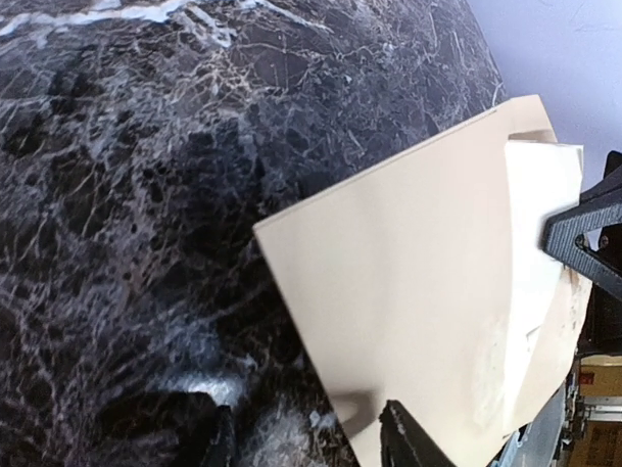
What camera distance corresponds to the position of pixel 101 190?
0.079 m

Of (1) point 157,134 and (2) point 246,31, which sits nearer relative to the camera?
(1) point 157,134

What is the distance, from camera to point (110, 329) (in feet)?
0.252

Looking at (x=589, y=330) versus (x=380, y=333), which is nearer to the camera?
(x=380, y=333)

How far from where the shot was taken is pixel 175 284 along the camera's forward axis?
0.297ft

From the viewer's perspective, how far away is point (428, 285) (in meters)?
0.104

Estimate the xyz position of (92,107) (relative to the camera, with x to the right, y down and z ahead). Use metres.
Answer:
(-0.059, -0.034, 0.078)

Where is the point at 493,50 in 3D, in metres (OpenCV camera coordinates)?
(0.274, -0.271, 0.425)

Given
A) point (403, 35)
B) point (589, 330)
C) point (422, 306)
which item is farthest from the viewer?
point (589, 330)

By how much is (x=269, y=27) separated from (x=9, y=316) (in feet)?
0.435

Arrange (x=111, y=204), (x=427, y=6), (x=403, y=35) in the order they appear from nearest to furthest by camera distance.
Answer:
(x=111, y=204) → (x=403, y=35) → (x=427, y=6)

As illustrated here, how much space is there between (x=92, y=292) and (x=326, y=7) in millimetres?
161

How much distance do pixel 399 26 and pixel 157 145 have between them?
0.189 m

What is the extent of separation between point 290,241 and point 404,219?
0.113 feet

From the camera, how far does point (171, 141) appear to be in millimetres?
94

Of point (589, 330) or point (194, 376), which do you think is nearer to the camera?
point (194, 376)

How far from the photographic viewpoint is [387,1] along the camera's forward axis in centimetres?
19.8

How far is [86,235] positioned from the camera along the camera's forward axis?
0.075m

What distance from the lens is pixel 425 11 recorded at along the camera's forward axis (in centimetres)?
24.1

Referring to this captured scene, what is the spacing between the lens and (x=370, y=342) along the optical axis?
0.317 ft

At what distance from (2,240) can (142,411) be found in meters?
0.057

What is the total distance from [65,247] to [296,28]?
0.408ft

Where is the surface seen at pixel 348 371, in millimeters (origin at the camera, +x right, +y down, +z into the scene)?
(11, 40, 95)
